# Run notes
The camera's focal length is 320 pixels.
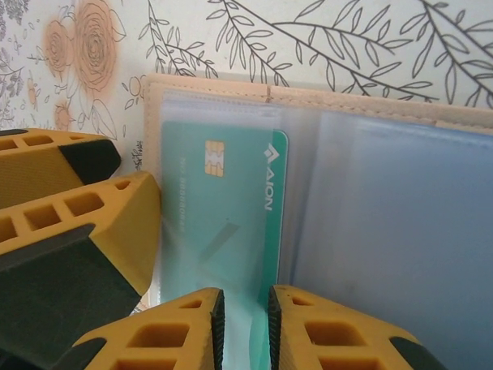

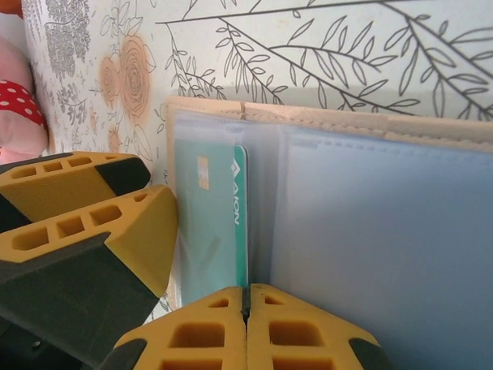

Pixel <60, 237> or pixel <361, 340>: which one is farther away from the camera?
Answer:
Pixel <60, 237>.
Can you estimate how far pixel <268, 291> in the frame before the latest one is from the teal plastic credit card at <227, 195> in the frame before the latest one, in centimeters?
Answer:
3.2 cm.
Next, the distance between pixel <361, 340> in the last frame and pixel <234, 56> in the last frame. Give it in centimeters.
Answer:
8.7 cm.
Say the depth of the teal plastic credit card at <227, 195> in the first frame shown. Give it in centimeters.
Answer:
10.3 cm.
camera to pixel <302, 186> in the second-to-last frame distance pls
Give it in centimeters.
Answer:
9.0 cm.
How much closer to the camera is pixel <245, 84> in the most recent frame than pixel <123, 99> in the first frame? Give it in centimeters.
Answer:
4.2 cm.
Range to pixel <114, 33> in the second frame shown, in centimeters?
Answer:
17.9 cm.
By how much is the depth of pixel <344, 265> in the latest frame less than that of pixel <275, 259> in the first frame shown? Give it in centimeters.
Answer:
2.2 cm.
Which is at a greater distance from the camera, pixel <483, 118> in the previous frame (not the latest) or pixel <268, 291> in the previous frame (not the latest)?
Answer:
Pixel <268, 291> in the previous frame (not the latest).
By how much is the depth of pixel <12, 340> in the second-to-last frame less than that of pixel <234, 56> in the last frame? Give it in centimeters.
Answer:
2.3 cm.
